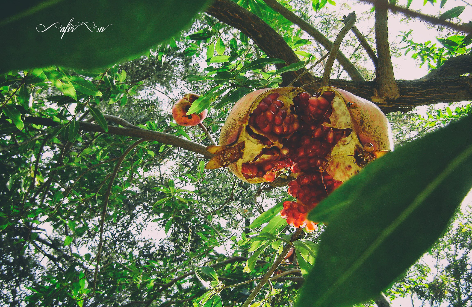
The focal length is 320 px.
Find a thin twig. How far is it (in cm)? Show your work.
Pixel: (106, 205)
Edges: (93, 291), (136, 141)
Size in the image = sqrt((136 - 93)^2 + (291 - 141)^2) = 156 px
Real size ≈ 19.9 cm
Depth = focal length * real size / size in the image = 320 * 19.9 / 156 = 40.8 cm
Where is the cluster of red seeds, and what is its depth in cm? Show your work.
Pixel: (297, 150)
Edges: (294, 98), (303, 226)
Size in the image = sqrt((303 - 294)^2 + (226 - 98)^2) = 128 px
Real size ≈ 9.0 cm
Depth = focal length * real size / size in the image = 320 * 9.0 / 128 = 22.5 cm
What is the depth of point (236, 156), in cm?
23.1
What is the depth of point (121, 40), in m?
0.073
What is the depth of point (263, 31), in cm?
33.8
